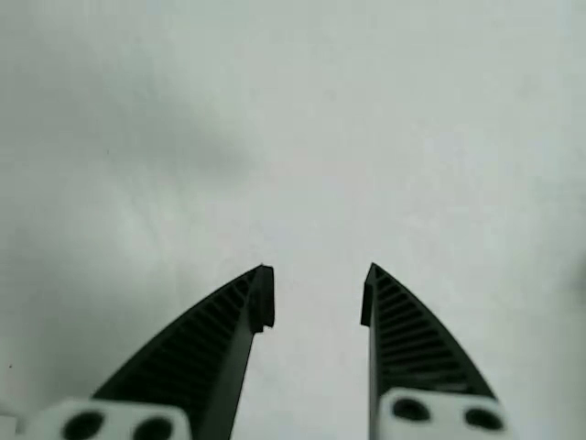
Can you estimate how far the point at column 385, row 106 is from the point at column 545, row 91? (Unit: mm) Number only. 63
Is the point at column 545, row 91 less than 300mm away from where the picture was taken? yep
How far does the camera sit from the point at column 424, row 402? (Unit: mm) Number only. 75
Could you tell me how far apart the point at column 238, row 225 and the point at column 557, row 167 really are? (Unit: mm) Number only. 139
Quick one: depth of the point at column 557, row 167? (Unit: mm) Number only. 175
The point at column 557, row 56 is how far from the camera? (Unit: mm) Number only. 160
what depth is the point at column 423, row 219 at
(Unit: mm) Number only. 184
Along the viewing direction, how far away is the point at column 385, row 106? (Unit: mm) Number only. 167
